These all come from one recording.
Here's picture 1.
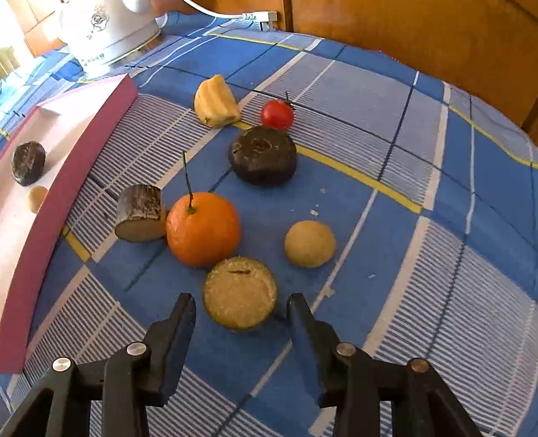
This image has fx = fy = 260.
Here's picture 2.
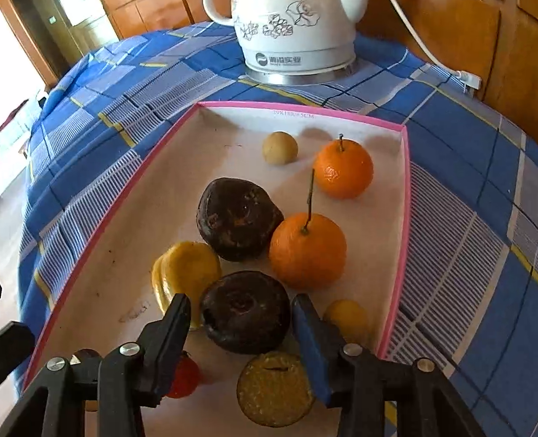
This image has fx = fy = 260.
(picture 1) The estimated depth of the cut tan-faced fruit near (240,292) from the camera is 11.2 cm.
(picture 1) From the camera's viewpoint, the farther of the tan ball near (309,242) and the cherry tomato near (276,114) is the cherry tomato.
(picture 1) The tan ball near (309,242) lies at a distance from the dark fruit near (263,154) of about 6.3 cm.
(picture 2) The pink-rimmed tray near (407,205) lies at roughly 13.3 cm from the camera.
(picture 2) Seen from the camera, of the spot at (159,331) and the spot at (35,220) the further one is the spot at (35,220).
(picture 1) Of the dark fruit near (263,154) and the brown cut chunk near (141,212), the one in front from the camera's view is the brown cut chunk.
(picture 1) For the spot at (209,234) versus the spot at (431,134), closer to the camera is the spot at (209,234).
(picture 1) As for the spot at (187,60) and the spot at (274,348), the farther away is the spot at (187,60).
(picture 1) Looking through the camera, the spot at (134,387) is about 5.3 cm away.
